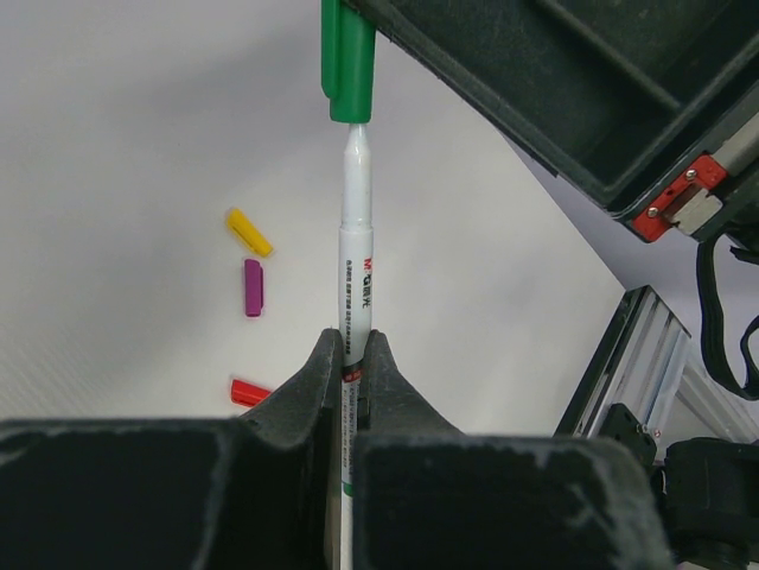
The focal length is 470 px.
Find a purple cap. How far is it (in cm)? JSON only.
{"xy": [253, 287], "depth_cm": 33.7}
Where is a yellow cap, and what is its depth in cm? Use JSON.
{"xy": [249, 232], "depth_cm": 34.9}
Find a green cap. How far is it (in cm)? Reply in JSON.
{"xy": [348, 59], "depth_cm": 11.2}
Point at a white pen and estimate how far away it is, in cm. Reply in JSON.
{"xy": [355, 238], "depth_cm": 12.8}
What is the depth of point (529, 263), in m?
0.509
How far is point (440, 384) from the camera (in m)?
0.398
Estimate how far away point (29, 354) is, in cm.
26.5
